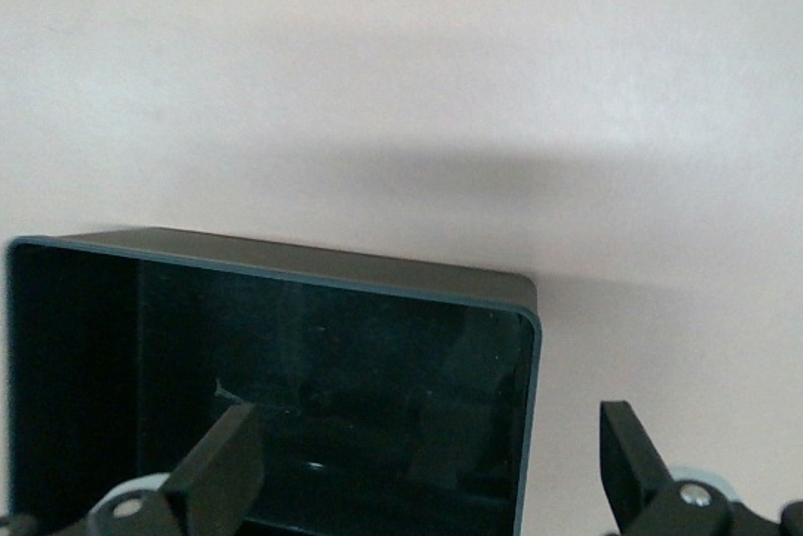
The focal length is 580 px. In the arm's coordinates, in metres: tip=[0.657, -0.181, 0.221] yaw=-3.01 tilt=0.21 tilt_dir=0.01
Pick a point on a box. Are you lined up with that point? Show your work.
Box: at (388, 370)
Going straight down, the gripper lands at: (521, 260)
Gap right in the image ≈ -0.096 m
Gap up in the image ≈ -0.082 m
Image right, in the arm's axes = (cos(yaw), sin(yaw)) = (cos(-3.01), sin(-3.01)) = (-0.991, -0.131)
Image up, in the arm's axes = (-sin(yaw), cos(yaw)) = (0.131, -0.991)
Move = gap right × image right + gap up × image up = -0.096 × (-0.991, -0.131) + (-0.082) × (0.131, -0.991) = (0.084, 0.094) m
Target = tip + move = (0.657, -0.181) + (0.084, 0.094) = (0.741, -0.087) m
Length of the move = √(0.084² + 0.094²) = 0.126 m
Lined up (within 0.02 m)? 0.126 ≥ 0.02, so no
